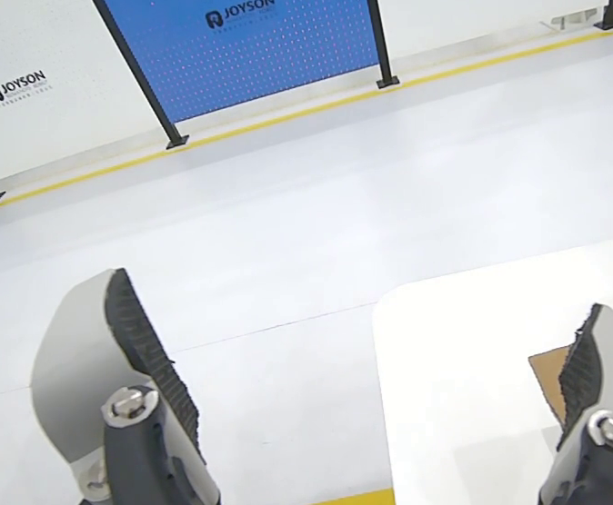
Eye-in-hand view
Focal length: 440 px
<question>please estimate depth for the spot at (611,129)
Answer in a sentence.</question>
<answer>The spot at (611,129) appears at a camera distance of 181 centimeters.</answer>
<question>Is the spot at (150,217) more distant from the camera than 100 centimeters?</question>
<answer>Yes</answer>
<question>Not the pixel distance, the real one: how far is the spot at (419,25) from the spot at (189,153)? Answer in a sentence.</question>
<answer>distance from the spot at (419,25) to the spot at (189,153) is roughly 161 centimeters</answer>
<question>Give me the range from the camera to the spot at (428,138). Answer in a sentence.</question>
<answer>The depth of the spot at (428,138) is 220 centimeters.</answer>
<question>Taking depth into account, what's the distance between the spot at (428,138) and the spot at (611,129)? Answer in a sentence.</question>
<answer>distance from the spot at (428,138) to the spot at (611,129) is roughly 84 centimeters</answer>
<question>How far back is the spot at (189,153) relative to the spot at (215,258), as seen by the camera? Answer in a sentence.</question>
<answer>With the spot at (215,258) set to zero depth, the spot at (189,153) sits at 93 centimeters.</answer>
